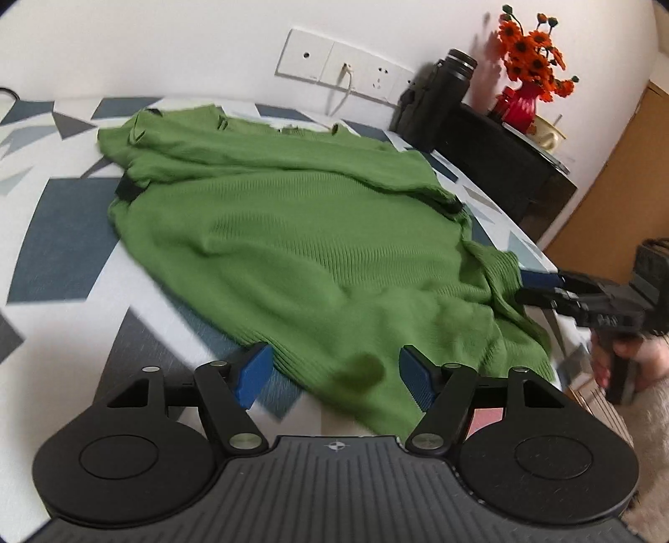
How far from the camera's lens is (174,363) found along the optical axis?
13.9 centimetres

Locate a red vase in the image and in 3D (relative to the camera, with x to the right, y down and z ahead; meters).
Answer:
(519,100), at (0.457, -0.439, 0.581)

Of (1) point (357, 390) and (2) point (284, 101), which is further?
(2) point (284, 101)

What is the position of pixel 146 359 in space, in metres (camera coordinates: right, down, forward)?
(-0.096, 0.043, 0.133)

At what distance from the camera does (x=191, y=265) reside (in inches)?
6.91

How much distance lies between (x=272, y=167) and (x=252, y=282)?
16.0cm

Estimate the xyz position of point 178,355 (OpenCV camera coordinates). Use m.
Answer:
(-0.081, 0.041, 0.143)

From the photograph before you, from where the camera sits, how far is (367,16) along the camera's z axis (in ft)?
1.417

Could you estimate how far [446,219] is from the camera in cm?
37.1

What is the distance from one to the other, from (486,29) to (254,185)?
2.440ft

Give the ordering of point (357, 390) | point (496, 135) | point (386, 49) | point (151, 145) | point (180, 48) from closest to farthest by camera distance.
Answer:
point (357, 390), point (151, 145), point (180, 48), point (386, 49), point (496, 135)

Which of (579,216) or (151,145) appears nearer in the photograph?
(151,145)

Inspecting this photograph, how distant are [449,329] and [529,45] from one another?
2.358ft

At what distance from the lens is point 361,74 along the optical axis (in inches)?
20.67

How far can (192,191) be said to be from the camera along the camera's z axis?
217 millimetres

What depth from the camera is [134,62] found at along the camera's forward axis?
32.8 centimetres

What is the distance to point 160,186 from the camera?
0.209m

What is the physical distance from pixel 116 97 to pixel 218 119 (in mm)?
217
